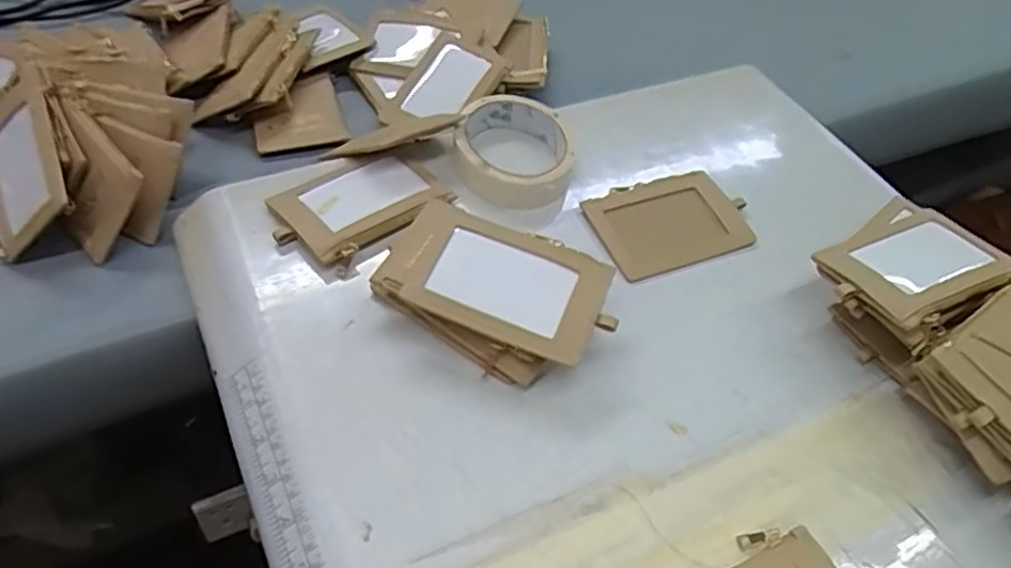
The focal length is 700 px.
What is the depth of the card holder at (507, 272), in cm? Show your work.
Opposite edges: (396, 239), (596, 321)
Actual size ~ 13.0 cm
Size in pixels = sqrt((596 - 396)**2 + (321 - 239)**2) = 216 px
Distance from the camera = focal length * actual size / size in pixels = 700 * 13.0 / 216 = 42.1 cm
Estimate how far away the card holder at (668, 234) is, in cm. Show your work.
Opposite edges: (600, 242), (733, 200)
Actual size ~ 10.1 cm
Size in pixels = sqrt((733 - 600)**2 + (242 - 200)**2) = 139 px
Distance from the camera = focal length * actual size / size in pixels = 700 * 10.1 / 139 = 50.9 cm
